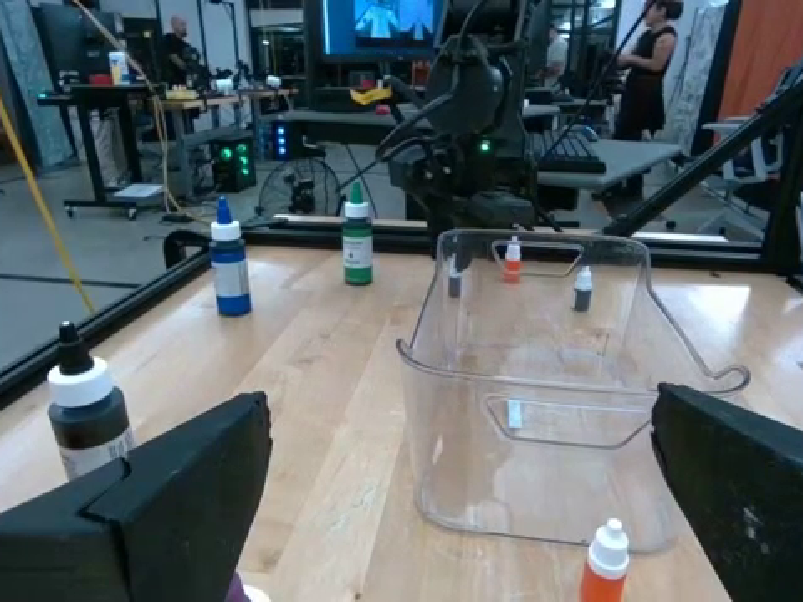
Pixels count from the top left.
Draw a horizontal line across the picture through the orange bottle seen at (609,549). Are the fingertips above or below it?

Above

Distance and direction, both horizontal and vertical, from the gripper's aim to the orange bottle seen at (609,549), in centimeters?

8 to the right, 12 down

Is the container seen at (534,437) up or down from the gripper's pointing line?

down

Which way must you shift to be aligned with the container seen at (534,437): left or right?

right

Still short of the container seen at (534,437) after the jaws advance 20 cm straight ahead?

No

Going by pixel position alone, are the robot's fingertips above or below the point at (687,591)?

Above

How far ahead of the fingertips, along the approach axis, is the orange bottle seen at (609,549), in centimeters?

9

